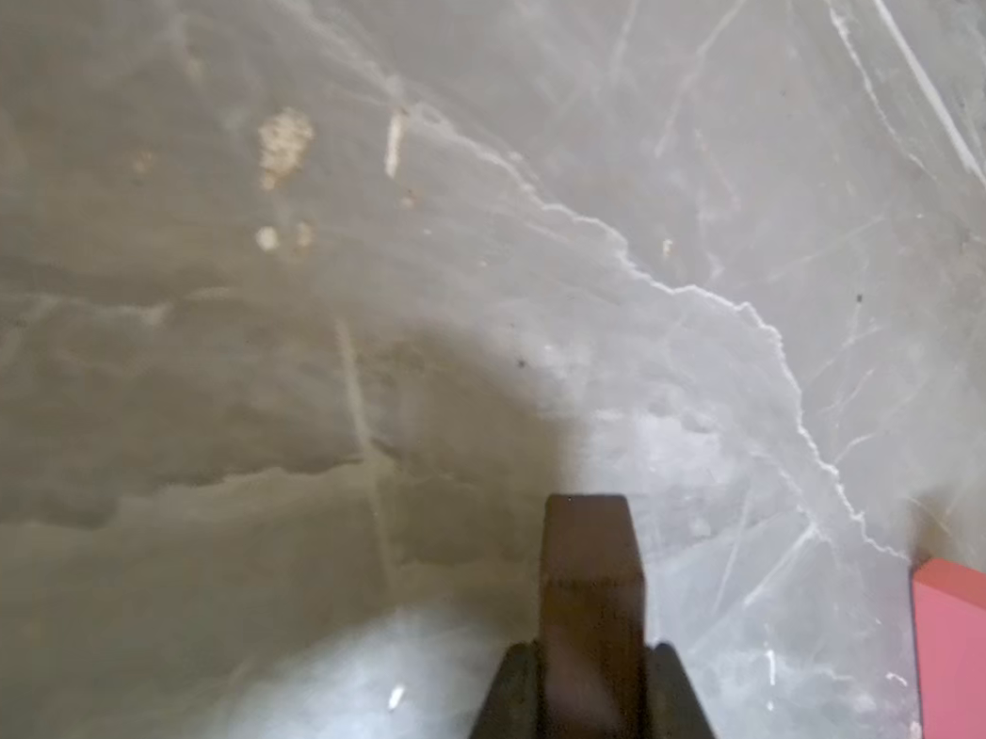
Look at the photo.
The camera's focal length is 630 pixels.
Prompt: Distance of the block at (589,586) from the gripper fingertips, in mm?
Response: 22 millimeters from the fingertips.

